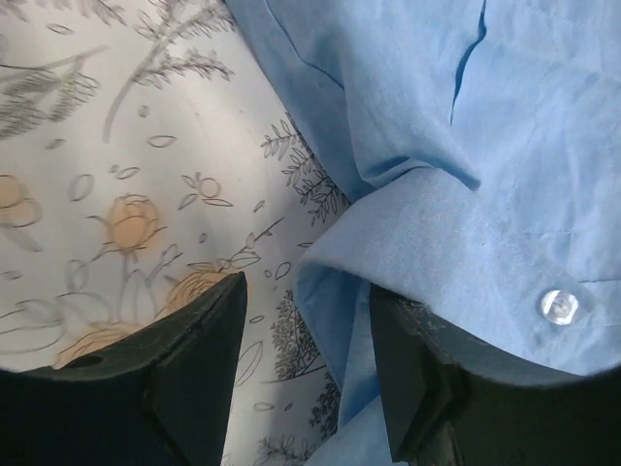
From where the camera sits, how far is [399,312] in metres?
0.107

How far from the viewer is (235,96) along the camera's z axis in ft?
0.519

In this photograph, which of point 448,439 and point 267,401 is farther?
point 267,401

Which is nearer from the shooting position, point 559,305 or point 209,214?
point 209,214

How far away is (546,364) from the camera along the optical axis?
0.789ft

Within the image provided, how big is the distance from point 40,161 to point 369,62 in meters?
0.117

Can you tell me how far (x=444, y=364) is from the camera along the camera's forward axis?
0.236ft

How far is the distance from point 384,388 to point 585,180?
210 mm

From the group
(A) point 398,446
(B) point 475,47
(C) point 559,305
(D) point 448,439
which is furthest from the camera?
(C) point 559,305

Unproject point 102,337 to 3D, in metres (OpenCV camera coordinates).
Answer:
(-0.072, 0.036, 0.143)

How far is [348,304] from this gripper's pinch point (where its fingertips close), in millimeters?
28

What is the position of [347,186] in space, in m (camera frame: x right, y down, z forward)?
(0.016, -0.019, 0.177)

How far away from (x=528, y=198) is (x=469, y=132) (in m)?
0.055

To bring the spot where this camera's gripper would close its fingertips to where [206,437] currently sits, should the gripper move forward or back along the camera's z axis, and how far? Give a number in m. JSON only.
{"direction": "back", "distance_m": 0.057}

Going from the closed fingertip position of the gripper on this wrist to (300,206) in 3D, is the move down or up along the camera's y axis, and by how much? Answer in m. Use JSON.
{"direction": "up", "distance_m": 0.031}

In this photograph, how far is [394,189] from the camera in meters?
0.152

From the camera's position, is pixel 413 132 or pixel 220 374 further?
pixel 413 132

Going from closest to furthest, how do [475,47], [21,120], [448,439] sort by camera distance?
[448,439], [21,120], [475,47]

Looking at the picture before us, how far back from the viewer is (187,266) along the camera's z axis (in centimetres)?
15.4

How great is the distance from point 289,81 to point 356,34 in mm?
30

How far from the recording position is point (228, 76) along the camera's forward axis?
0.157 metres

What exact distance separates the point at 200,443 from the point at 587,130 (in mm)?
267

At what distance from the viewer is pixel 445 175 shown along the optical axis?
0.513 ft

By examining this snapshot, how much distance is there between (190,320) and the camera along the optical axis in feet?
0.329

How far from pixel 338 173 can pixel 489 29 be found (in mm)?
112

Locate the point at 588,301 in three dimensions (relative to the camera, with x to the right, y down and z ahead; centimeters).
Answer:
(17.3, 4.2, 25.5)

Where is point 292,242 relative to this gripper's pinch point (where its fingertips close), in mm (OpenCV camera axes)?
(-6, -17, 22)
